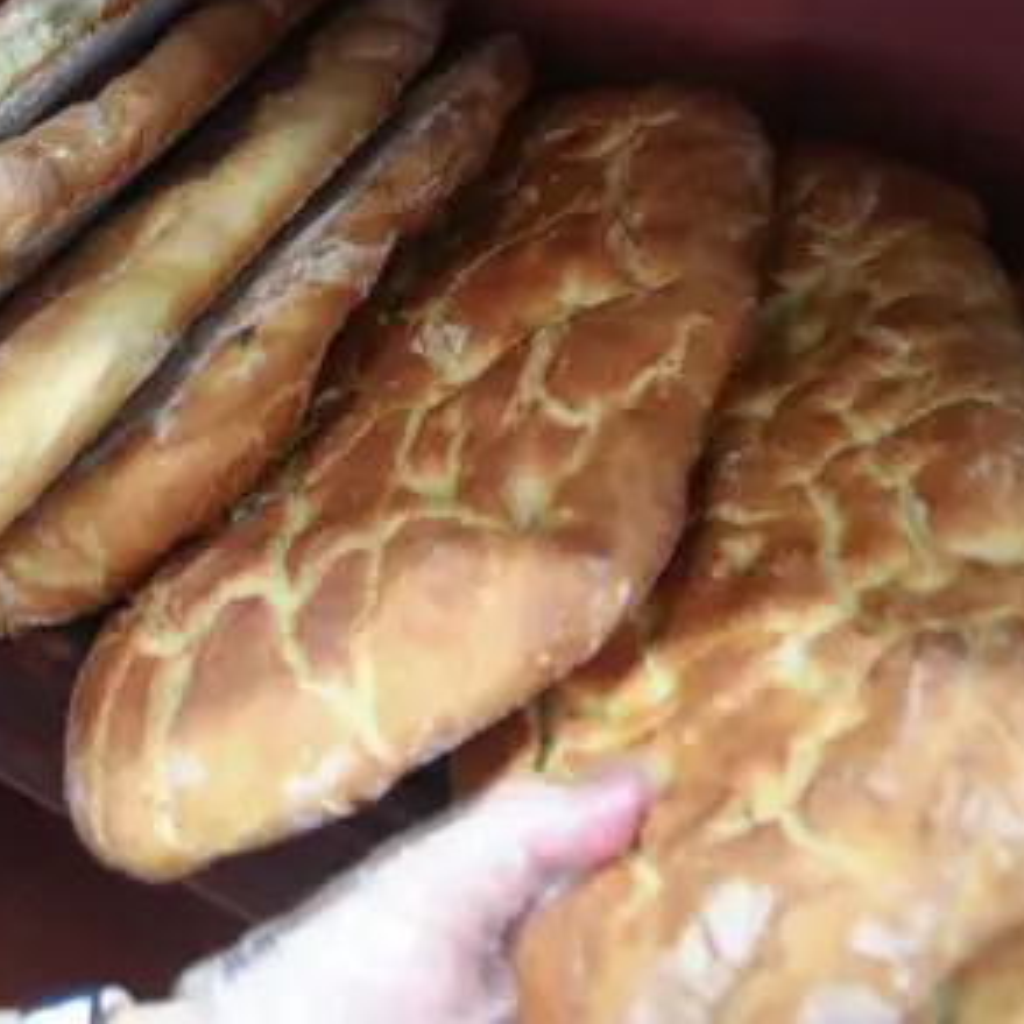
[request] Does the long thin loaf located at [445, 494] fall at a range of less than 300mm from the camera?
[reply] no
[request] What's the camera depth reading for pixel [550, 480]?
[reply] 802mm
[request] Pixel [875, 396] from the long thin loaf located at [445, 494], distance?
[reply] 137mm
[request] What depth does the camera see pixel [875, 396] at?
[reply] 824mm
